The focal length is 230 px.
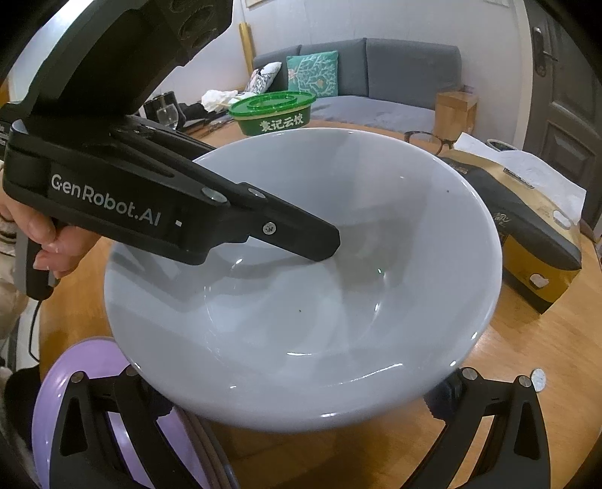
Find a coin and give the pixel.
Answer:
[538,380]

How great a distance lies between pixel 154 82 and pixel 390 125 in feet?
3.089

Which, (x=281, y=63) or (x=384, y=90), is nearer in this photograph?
(x=384, y=90)

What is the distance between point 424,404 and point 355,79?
66.28 inches

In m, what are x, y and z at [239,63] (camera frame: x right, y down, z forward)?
(-0.593, -1.877, 1.614)

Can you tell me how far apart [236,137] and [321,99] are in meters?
1.081

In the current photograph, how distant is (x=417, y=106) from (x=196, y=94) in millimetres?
1744

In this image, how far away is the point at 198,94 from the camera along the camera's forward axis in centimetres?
152.1

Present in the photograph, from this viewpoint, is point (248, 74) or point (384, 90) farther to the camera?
point (248, 74)

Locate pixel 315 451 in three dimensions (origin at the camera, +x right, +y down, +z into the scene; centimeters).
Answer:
(0.8, 10.2, 8.9)

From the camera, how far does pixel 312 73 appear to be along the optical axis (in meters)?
1.222

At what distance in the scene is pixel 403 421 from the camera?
0.093 metres

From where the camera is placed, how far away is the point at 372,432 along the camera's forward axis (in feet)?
0.303

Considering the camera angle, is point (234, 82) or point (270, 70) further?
point (234, 82)

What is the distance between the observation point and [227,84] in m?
1.662

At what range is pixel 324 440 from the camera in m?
0.094

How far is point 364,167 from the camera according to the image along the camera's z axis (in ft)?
0.384

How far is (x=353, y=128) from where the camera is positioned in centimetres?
41.3
